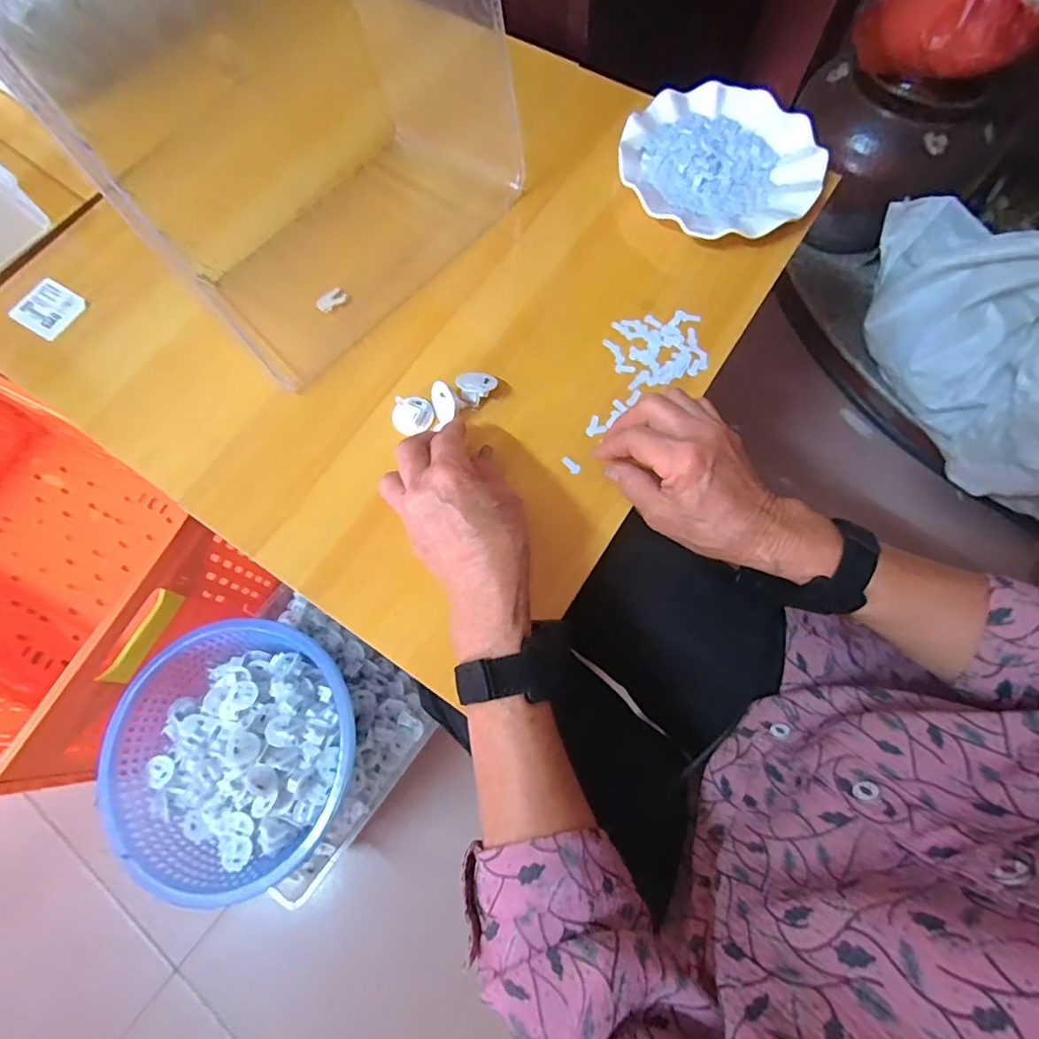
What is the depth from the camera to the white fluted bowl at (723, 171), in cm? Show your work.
Opposite edges: (618, 160), (829, 160)
Actual size parallel to the image plane: about 20.1 cm
Size in pixels = 829 - 618 = 211 px
Focal length: about 540 px
Distance from the camera = focal length * actual size / size in pixels = 540 * 20.1 / 211 = 51.4 cm
